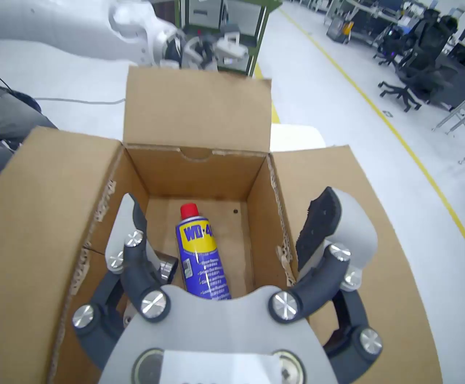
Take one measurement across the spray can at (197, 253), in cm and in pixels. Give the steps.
True size ≈ 5.9 cm
Edge pixels: (180, 258), (217, 248)
Apparent size = √((217 - 180)² + (258 - 248)²) = 38 px
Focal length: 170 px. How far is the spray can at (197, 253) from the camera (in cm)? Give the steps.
Depth = focal length · true size / apparent size = 170 · 5.9 / 38 = 26.4 cm
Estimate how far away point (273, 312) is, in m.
0.054
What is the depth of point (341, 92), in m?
2.061
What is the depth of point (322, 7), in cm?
422.9
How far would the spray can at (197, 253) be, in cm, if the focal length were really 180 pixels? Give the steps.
Depth = focal length · true size / apparent size = 180 · 5.9 / 38 = 27.9 cm
